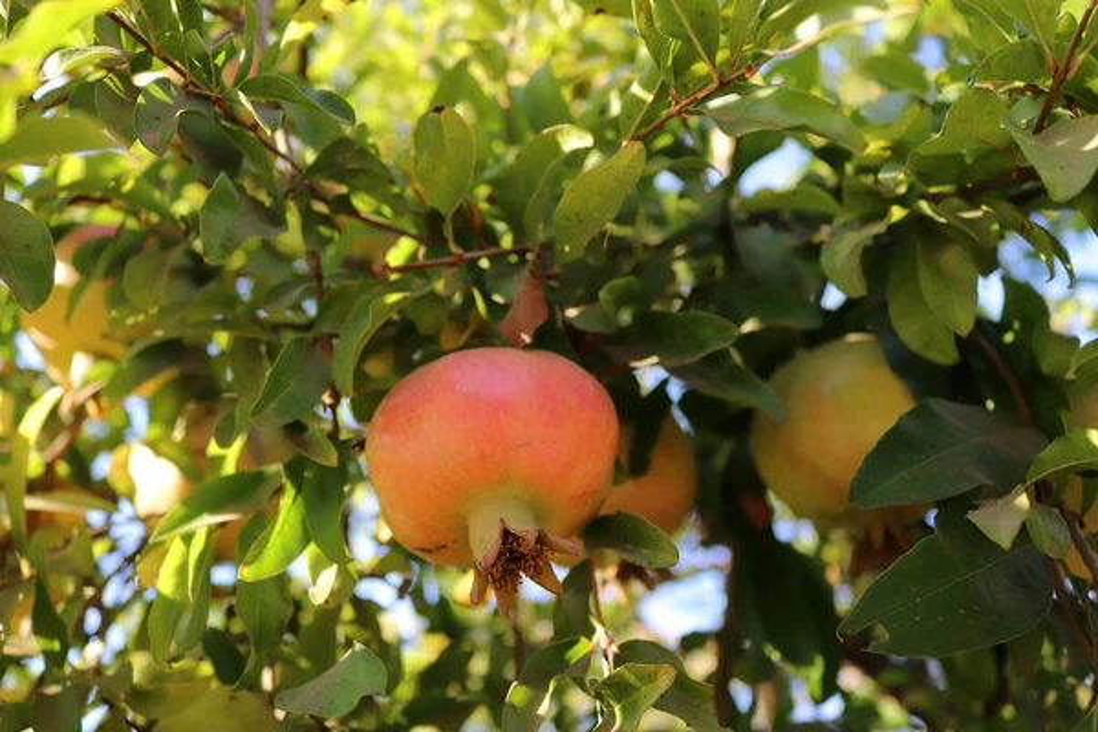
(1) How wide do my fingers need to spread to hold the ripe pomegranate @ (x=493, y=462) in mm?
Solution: 84 mm
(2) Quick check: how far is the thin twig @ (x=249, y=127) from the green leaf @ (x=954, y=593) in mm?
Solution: 283 mm
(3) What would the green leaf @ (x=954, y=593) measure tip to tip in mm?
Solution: 69 mm
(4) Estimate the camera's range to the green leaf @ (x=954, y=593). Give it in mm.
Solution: 560 mm
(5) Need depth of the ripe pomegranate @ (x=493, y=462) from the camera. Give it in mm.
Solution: 564 mm
